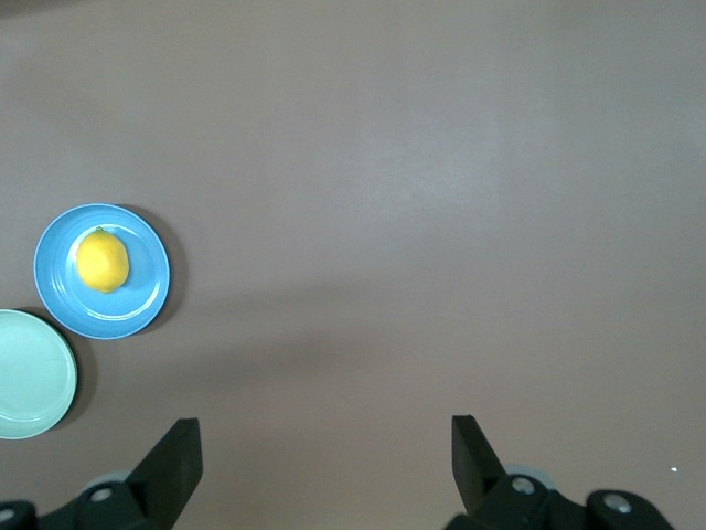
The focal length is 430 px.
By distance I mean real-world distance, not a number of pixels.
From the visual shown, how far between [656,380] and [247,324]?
619 mm

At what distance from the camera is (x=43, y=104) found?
61.2 cm

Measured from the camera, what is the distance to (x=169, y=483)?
0.12 m

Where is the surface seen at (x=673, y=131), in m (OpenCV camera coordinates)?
(0.448, -0.190, 0.596)

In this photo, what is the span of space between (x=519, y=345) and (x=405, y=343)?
169 millimetres

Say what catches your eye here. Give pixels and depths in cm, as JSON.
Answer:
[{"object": "plate", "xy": [150, 281], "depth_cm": 62.6}, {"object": "lemon", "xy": [100, 262], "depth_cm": 57.1}]

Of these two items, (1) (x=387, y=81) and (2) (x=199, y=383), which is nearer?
(1) (x=387, y=81)

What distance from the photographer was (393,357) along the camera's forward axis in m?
0.64

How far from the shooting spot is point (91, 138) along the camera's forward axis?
2.020 ft

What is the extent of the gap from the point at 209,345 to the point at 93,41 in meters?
0.47

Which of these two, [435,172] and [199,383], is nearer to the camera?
[435,172]

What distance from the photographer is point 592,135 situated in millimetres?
599

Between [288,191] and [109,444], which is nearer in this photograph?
[288,191]

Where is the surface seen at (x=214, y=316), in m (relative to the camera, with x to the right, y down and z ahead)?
(-0.212, 0.074, 0.640)

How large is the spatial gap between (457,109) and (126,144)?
0.48m

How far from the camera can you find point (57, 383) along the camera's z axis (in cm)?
64.7

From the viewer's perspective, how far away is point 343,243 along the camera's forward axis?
0.62 m

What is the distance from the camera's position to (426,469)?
0.66 m
